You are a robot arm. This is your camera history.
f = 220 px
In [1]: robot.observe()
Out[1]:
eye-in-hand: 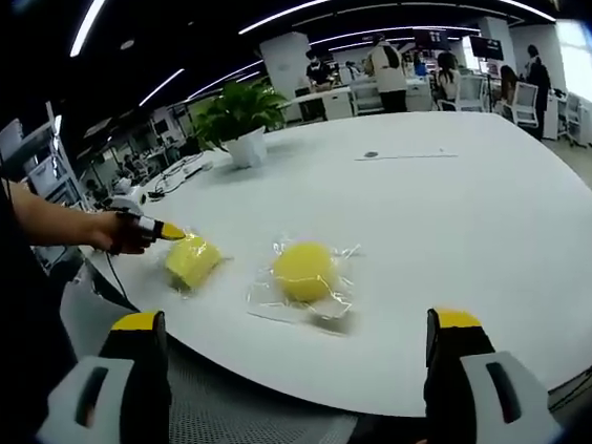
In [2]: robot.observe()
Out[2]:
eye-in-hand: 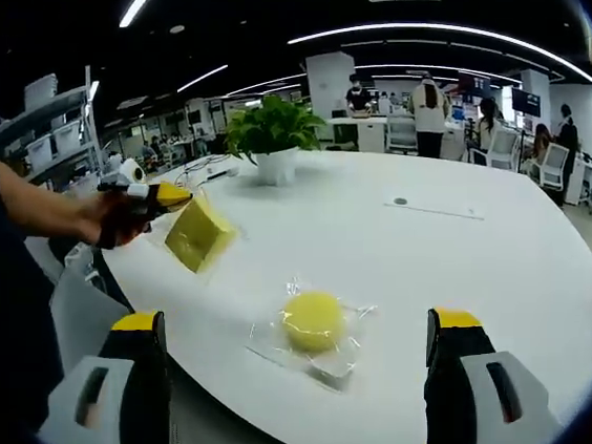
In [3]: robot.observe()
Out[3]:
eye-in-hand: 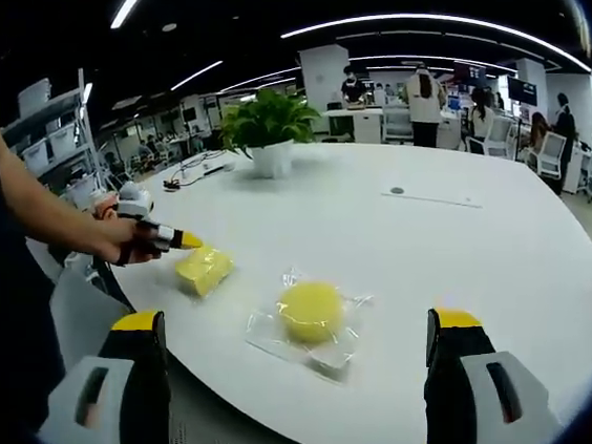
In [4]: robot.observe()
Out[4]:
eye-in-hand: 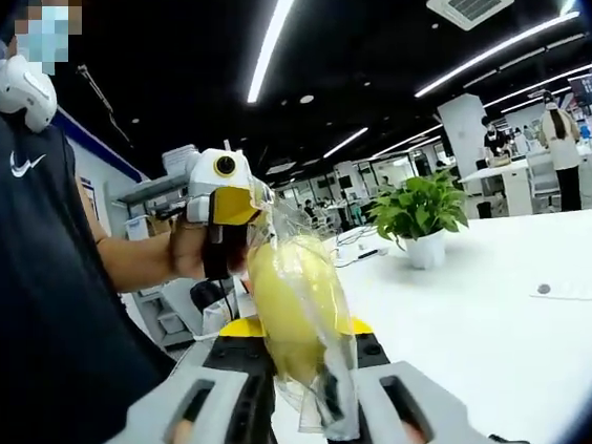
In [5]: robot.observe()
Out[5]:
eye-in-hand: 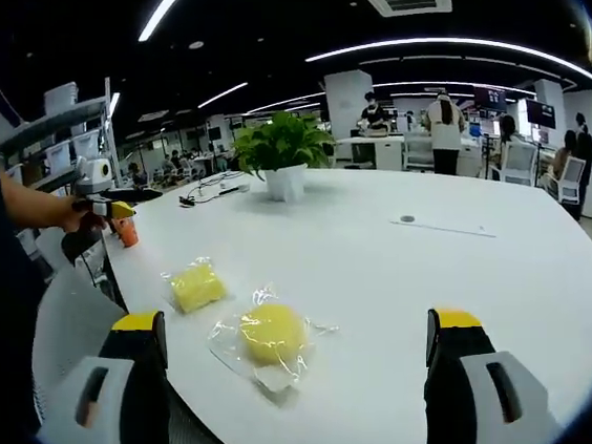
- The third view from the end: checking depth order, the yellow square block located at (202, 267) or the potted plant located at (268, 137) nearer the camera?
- The yellow square block
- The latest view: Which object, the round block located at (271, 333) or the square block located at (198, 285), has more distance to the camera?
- The square block
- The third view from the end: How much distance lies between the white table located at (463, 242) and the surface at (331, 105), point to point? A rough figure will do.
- 5.09 m
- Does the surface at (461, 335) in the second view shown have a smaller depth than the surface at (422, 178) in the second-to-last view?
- Yep
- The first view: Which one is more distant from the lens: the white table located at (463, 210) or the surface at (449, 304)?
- The white table located at (463, 210)
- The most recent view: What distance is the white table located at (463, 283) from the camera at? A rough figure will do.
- 0.29 m
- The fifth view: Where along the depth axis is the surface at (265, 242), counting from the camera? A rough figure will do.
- 0.55 m
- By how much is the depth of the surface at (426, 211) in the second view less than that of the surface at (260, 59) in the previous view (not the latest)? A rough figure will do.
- 1.15 m
